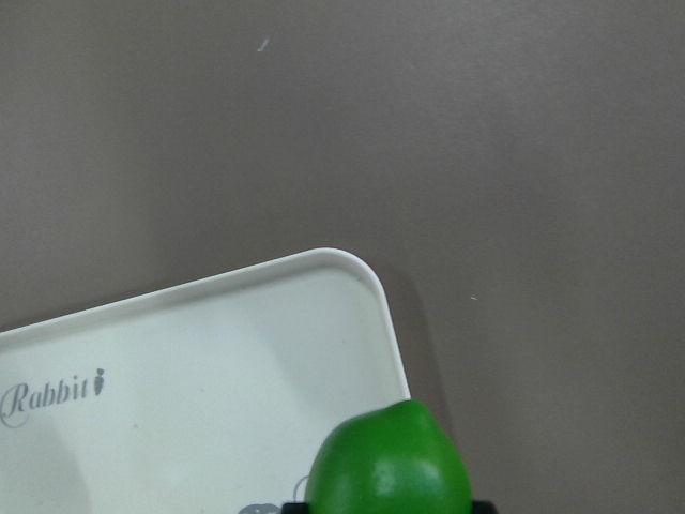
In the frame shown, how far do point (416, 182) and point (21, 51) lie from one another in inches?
11.90

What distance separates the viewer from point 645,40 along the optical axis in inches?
10.10

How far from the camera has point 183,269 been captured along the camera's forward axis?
311mm

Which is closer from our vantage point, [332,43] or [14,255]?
[332,43]

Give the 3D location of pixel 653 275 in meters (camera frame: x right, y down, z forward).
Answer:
(0.156, 0.010, 0.248)

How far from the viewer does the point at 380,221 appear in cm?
28.3

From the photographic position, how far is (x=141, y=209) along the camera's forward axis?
0.322 meters

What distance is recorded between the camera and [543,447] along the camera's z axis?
255 mm

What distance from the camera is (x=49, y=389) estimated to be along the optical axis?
0.327 m

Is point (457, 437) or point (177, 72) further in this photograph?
point (177, 72)

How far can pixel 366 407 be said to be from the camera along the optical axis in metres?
0.276

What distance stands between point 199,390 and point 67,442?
0.101 m

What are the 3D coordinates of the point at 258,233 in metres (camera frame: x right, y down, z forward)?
(-0.052, -0.013, 0.301)

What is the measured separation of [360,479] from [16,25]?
398mm

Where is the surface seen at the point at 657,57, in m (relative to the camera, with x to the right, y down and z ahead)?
(0.162, -0.102, 0.255)

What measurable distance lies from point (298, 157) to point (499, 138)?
0.116 metres

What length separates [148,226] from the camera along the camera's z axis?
0.320 metres

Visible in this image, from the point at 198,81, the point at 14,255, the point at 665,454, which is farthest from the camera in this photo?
the point at 14,255

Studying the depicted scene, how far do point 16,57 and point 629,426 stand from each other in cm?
45.6

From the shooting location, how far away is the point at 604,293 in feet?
0.830

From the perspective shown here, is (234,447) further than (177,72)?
No

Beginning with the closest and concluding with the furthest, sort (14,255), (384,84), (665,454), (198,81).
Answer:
1. (665,454)
2. (384,84)
3. (198,81)
4. (14,255)

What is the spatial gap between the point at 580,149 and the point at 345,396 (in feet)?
0.606
